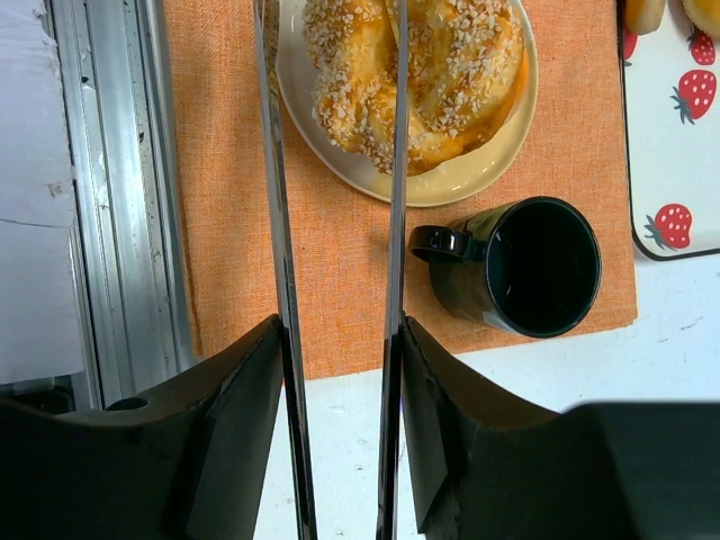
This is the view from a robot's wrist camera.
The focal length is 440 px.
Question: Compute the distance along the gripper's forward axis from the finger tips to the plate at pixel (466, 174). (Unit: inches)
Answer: 7.6 in in the pointing direction.

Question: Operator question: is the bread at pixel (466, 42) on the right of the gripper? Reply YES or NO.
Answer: YES

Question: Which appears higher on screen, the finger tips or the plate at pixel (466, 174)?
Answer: The plate at pixel (466, 174) is higher in the photo.

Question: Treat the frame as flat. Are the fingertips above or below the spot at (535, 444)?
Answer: The fingertips appear above the spot at (535, 444) in the frame.

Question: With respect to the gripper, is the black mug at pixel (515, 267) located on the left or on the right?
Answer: Right.

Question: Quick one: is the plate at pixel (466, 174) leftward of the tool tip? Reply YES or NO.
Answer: NO

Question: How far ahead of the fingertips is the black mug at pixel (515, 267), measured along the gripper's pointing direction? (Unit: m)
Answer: It's 0.147 m.

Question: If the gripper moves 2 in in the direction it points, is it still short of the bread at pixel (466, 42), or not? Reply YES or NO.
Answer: YES

